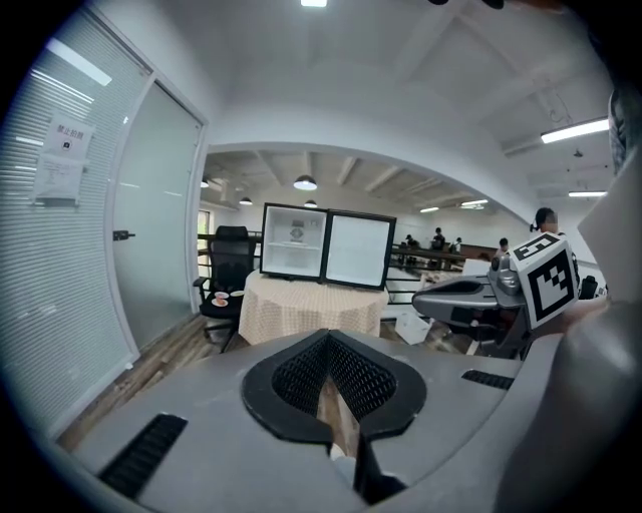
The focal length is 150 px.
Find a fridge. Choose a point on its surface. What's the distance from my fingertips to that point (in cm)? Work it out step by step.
Where the fingertips would meet: pixel (335, 324), depth ≈ 11.0 cm
Fridge: pixel (324, 246), depth ≈ 92.0 cm
Ahead = object depth - fingertip depth = 92.0 - 11.0 = 81.0 cm
Right of the fingertips ≈ -1.1 cm
Down from the fingertips ≈ -10.4 cm
Distance = √(ahead² + right² + down²) = √(81.0² + (-1.1)² + (-10.4)²) = 81.7 cm
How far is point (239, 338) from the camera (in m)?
1.28
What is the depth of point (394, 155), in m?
1.59
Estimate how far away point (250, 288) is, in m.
0.80
